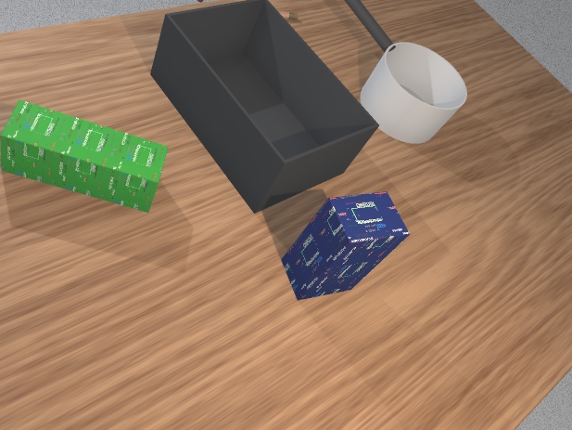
Relative to the camera, the box seen at <343, 244> sits at a depth of 0.66 m.
Given the surface at <262, 22> and the surface at <547, 154>, the farther one from the lens is the surface at <547, 154>.
For the pot seen at <413, 77> versus the surface at <337, 156>, closer to the camera is the surface at <337, 156>.
